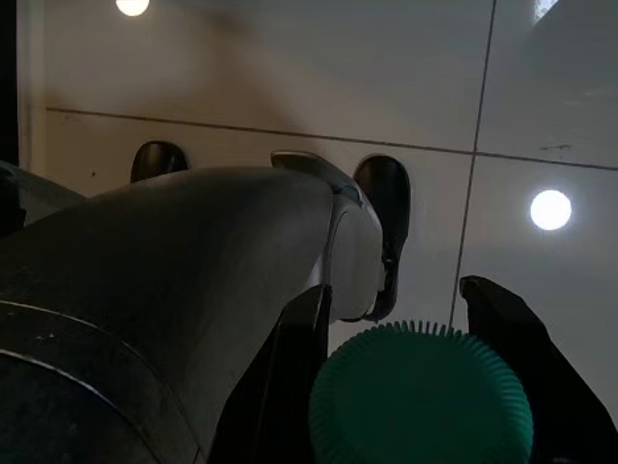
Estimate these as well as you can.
### which of pixel x=511, y=206 and the ribbed green cap @ x=421, y=415 does the camera see from farther away
Reply in plain English.
Pixel x=511, y=206 sits farther back.

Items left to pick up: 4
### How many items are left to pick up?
There are 4 items left to pick up.

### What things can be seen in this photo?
A green ridged round object, dark gripper fingers, a large dark rounded object, a pair of black shoes and a tiled floor are in view.

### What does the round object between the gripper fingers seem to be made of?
Plastic

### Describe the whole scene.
The camera looks down at a shiny, light tiled floor with bright spots of light reflected in it. A large dark rounded object fills the left side, with black shoes on the floor beyond it. At the bottom, a round green object with a ridged edge sits between two dark gripper fingers.

